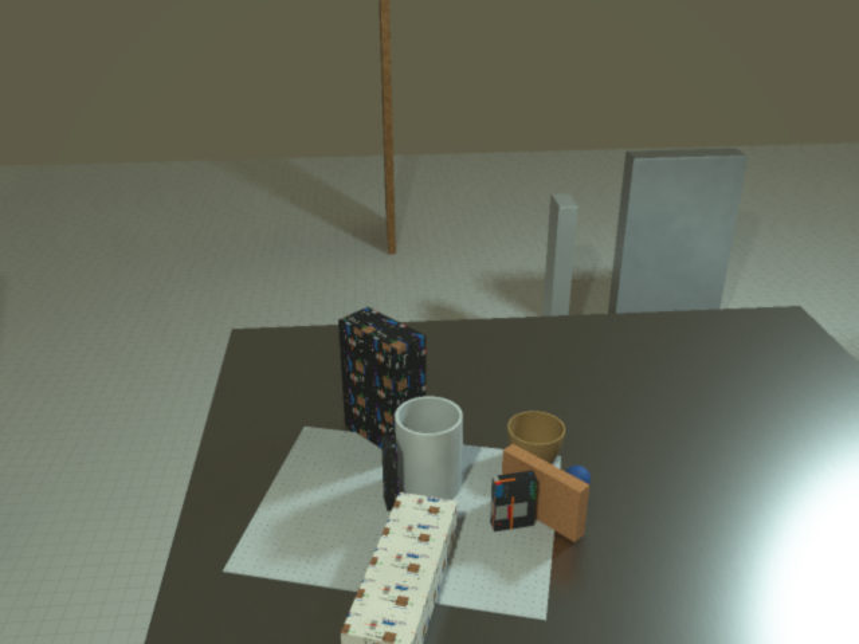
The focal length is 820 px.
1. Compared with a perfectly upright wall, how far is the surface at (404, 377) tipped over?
roughly 0 degrees
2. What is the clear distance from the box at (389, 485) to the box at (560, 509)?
roughly 0.149 m
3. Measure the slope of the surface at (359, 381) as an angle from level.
roughly 90 degrees
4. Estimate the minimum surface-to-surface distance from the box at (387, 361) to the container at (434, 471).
roughly 0.027 m
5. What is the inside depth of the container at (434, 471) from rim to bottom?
roughly 0.121 m
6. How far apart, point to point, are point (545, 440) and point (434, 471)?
roughly 0.224 m
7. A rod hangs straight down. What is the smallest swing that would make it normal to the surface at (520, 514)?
roughly 90 degrees
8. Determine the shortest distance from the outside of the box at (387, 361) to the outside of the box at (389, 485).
roughly 0.084 m
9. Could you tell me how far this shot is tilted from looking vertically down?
roughly 62 degrees
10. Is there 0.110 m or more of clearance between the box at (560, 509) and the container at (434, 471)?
no
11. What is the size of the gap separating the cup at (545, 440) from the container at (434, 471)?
roughly 0.082 m
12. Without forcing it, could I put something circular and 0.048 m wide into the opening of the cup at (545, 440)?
yes
